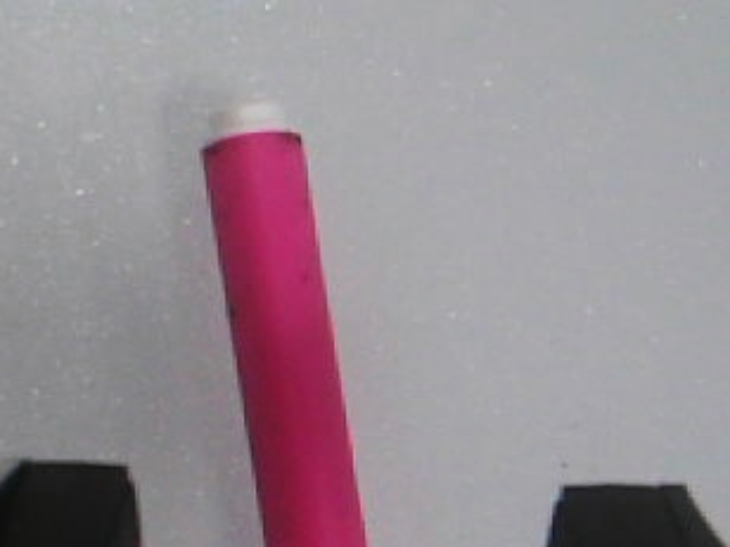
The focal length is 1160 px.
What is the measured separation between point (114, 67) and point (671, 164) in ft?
0.309

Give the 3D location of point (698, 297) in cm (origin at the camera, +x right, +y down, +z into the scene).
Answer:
(5.7, 0.4, 19.8)

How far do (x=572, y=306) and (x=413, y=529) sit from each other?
45 mm

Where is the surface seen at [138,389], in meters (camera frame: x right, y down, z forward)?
(-0.035, 0.018, 0.182)

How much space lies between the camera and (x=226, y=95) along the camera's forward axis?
189 millimetres

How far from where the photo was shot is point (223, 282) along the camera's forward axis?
17.7cm

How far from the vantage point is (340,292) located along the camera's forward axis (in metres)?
0.188

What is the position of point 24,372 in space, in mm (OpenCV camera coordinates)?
(-53, 15, 180)

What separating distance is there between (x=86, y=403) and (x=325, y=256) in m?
0.044

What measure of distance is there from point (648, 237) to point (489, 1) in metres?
0.048

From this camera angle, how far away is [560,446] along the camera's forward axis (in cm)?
19.2

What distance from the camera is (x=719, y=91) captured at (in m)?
0.202

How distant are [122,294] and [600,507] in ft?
0.323

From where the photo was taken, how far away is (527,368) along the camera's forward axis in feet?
0.630

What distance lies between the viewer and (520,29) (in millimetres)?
197

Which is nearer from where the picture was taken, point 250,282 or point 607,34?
point 250,282

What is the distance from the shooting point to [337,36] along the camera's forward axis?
192 millimetres

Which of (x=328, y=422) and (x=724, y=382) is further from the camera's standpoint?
(x=724, y=382)

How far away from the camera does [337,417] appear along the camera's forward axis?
0.575 feet

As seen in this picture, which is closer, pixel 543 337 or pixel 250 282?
pixel 250 282
